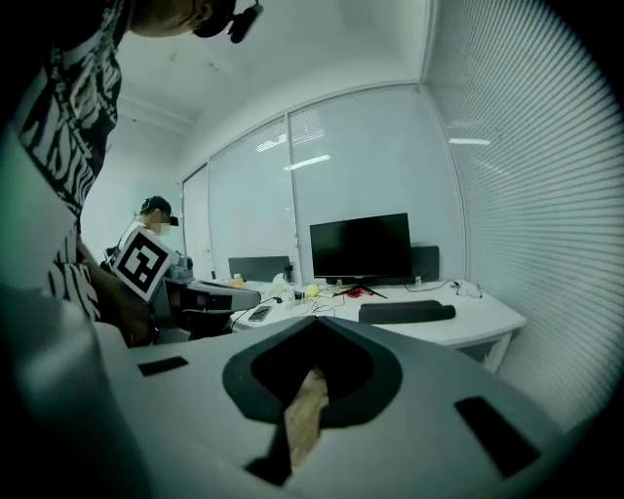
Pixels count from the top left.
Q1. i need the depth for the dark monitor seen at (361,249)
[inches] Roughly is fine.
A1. 34 in

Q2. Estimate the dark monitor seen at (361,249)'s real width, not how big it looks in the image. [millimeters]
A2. 371 mm

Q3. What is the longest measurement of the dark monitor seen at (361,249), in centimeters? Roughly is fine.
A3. 61 cm

